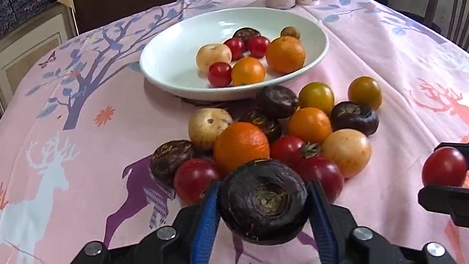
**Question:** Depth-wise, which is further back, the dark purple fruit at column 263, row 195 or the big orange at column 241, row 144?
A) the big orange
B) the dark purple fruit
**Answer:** A) the big orange

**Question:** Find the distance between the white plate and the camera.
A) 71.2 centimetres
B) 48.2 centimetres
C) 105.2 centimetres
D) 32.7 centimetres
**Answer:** D) 32.7 centimetres

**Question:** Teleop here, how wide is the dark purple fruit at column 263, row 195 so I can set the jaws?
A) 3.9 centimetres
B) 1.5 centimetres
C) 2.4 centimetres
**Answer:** A) 3.9 centimetres

